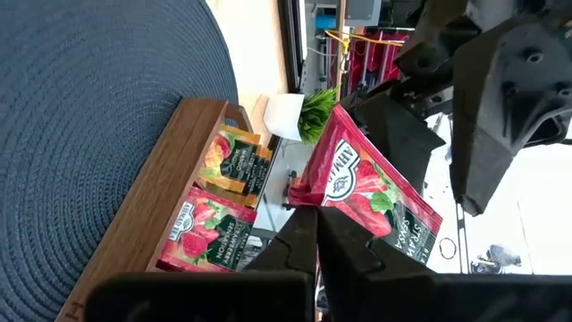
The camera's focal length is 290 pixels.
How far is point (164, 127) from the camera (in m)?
0.272
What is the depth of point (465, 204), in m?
0.118
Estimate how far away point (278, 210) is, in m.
3.968
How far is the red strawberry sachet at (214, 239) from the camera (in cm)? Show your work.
Actual span ~ 5.9 cm
Opposite edges: (175, 224), (242, 250)
Span in pixels = sqrt((242 - 175)**2 + (250 - 224)**2) = 72 px
Depth = focal length * actual span / span in pixels = 290 * 5.9 / 72 = 23.8 cm
